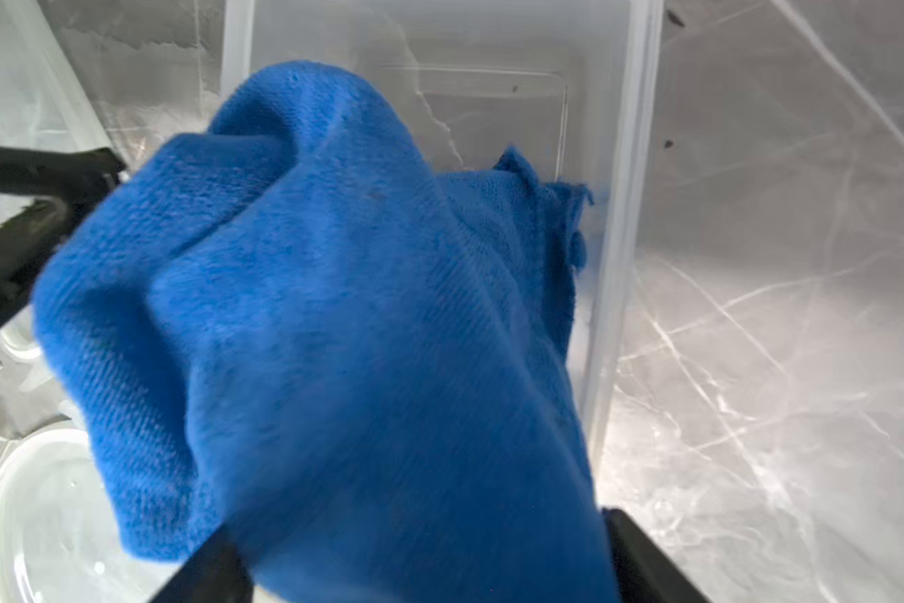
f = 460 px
1. I want to know the distance between the gripper fingertips and the blue cloth located at column 251, row 270.
approx. 60 mm
